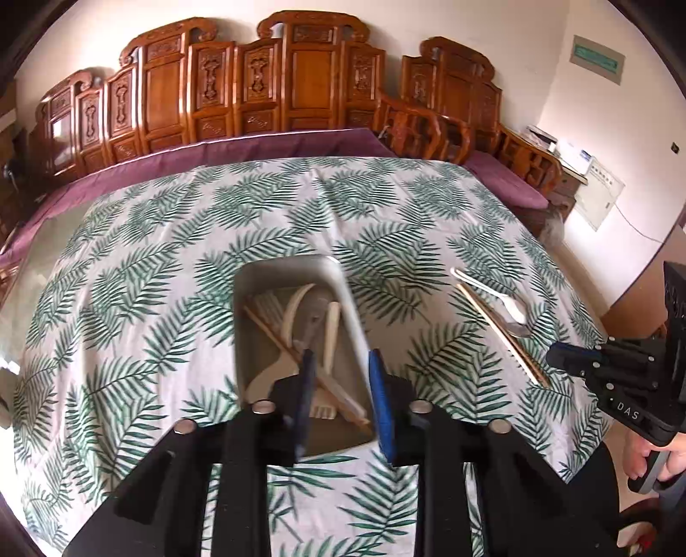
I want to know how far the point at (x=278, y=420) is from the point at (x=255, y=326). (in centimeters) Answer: 22.2 centimeters
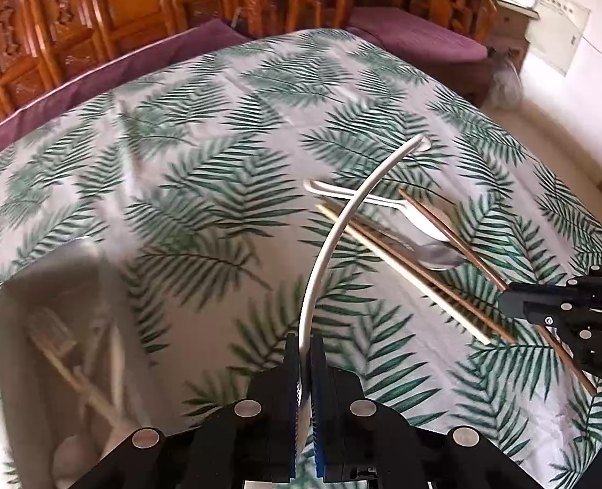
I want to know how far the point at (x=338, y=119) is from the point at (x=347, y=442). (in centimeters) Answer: 38.7 centimeters
